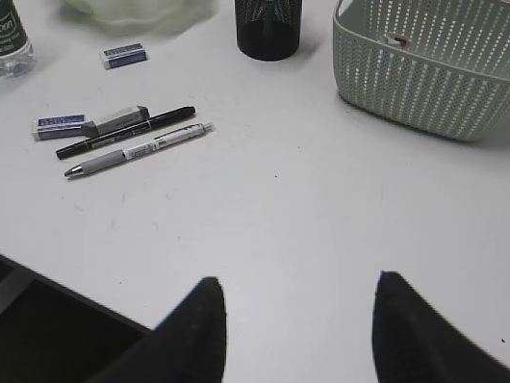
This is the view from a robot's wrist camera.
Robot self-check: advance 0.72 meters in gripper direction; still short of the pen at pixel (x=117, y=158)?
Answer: No
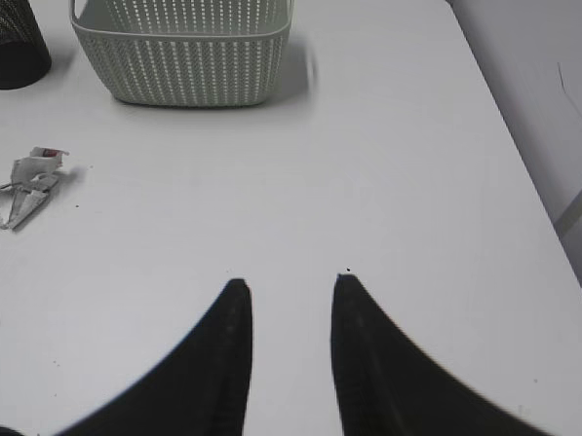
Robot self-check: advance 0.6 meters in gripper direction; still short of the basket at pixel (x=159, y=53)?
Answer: No
